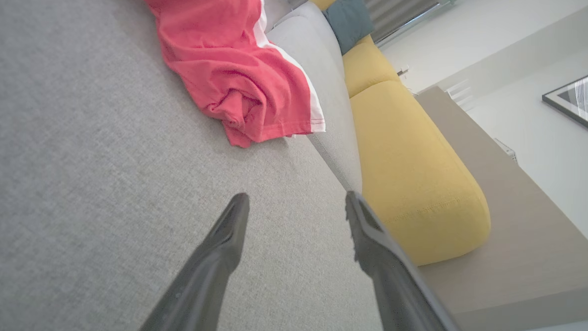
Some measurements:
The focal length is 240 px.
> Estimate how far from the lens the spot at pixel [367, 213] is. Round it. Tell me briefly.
The distance from the camera to the spot at pixel [367, 213] is 9 centimeters.
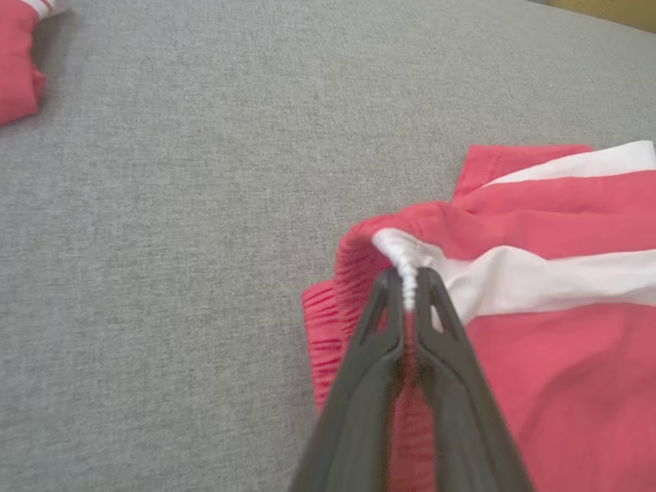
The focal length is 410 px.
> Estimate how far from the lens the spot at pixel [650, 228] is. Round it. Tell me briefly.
The distance from the camera to the spot at pixel [650, 228] is 16 centimeters.
